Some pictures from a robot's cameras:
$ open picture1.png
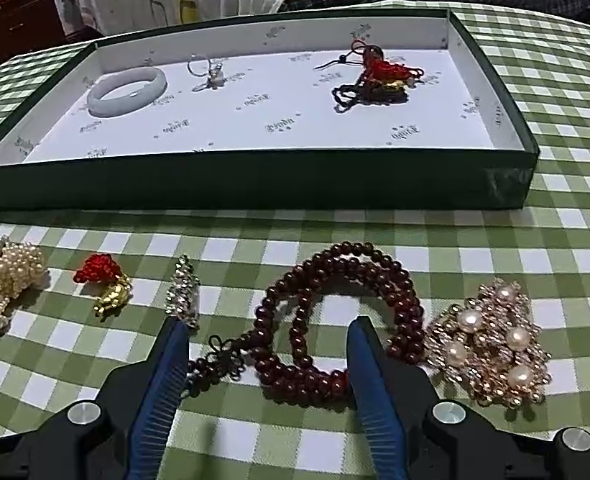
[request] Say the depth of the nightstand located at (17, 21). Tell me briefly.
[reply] Maybe 162.9 cm.
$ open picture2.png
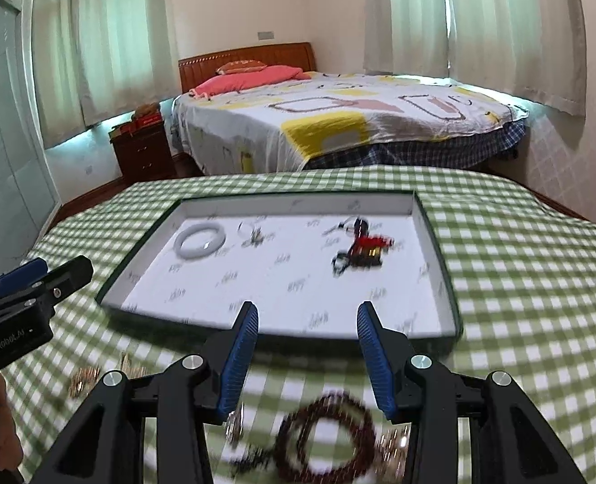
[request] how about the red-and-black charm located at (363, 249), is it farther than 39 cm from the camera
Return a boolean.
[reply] False
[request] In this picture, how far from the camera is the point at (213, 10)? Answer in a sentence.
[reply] I'd estimate 181.0 cm.
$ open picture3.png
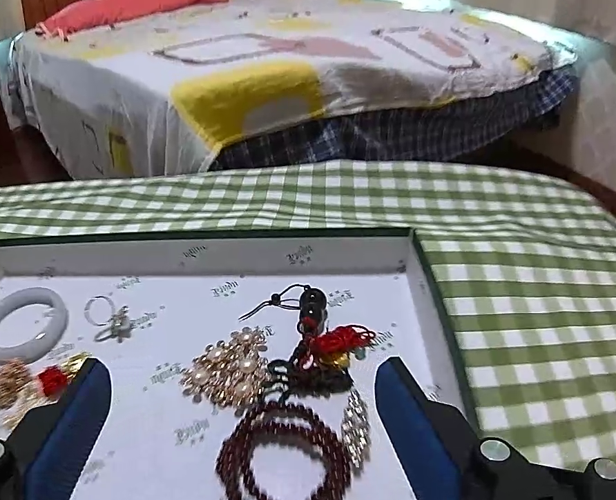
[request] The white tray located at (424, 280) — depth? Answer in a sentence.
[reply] The white tray located at (424, 280) sits about 25.7 cm away.
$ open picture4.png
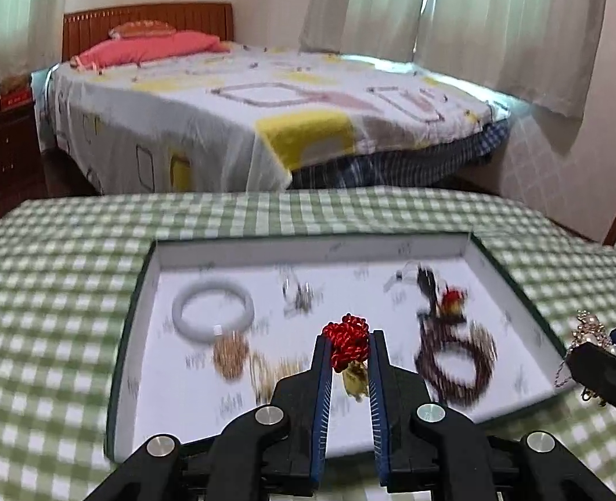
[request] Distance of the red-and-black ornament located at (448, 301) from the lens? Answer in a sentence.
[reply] That's 30.2 cm.
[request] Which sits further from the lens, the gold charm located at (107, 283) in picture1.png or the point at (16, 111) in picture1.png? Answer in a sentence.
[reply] The point at (16, 111) in picture1.png is deeper.
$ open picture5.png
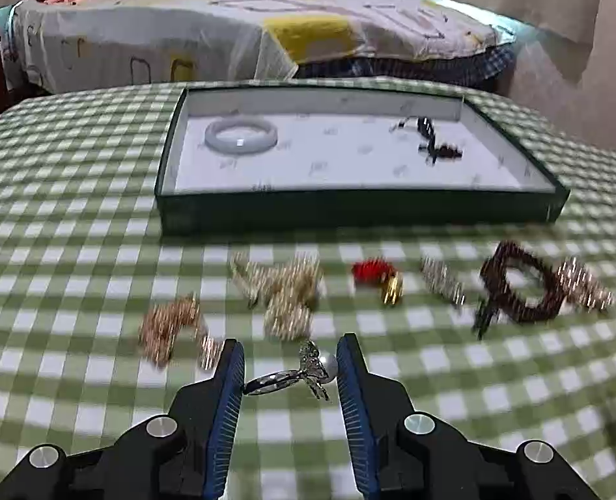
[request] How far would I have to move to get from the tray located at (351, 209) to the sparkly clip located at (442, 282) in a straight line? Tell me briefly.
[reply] 7.7 cm
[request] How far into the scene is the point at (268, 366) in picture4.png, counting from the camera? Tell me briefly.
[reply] Close to 24.9 cm.
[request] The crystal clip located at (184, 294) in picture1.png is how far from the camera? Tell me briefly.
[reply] Roughly 18.1 cm from the viewpoint.
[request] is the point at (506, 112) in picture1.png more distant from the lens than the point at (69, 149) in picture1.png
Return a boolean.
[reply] False
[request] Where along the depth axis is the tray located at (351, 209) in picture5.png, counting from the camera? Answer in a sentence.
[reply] Its depth is about 26.6 cm.
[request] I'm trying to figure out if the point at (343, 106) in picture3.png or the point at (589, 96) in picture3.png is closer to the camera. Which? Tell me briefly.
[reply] Going with the point at (343, 106) in picture3.png.
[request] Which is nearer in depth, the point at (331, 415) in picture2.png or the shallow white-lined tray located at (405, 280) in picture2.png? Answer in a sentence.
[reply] The point at (331, 415) in picture2.png sits closer.
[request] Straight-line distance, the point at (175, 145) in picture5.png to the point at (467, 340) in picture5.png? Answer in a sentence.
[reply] It's about 26.3 cm.
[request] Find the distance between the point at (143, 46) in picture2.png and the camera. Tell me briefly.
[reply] About 163.5 cm from the camera.
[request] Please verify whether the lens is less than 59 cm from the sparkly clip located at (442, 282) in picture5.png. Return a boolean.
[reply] True
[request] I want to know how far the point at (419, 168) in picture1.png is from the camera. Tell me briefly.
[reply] Roughly 18.9 cm.
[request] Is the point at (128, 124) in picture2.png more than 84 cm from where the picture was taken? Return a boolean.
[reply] True
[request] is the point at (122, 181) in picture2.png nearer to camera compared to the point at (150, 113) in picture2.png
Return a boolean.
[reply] False
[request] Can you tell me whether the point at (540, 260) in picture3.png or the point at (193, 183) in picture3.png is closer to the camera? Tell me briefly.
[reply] The point at (540, 260) in picture3.png.
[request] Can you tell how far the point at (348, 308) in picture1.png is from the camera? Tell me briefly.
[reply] Around 17.3 cm.
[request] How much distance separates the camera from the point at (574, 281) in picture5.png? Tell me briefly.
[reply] About 24.8 cm.
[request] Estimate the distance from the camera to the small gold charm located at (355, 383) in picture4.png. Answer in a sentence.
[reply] It's 12.5 cm away.
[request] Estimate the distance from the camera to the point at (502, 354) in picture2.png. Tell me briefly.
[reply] Around 16.8 cm.
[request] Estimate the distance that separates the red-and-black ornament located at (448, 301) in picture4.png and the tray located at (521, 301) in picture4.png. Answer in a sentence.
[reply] It comes to 7.1 cm.
